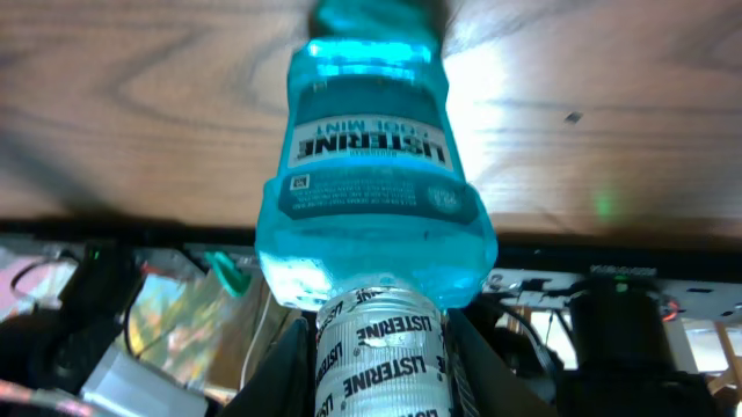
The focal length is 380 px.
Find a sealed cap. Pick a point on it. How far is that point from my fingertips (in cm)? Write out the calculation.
Where the fingertips would meet: at (366, 344), depth ≈ 9.5 cm
Sealed cap: at (380, 346), depth ≈ 7.2 cm
Ahead = object depth - fingertip depth = 7.2 - 9.5 = -2.3 cm
Right of the fingertips ≈ 0.3 cm
Down from the fingertips ≈ -0.8 cm
Straight-line distance = √(ahead² + right² + down²) = √((-2.3)² + 0.3² + (-0.8)²) = 2.5 cm
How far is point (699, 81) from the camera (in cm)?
18.2
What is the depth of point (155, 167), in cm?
31.7
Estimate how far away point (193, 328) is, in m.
1.45
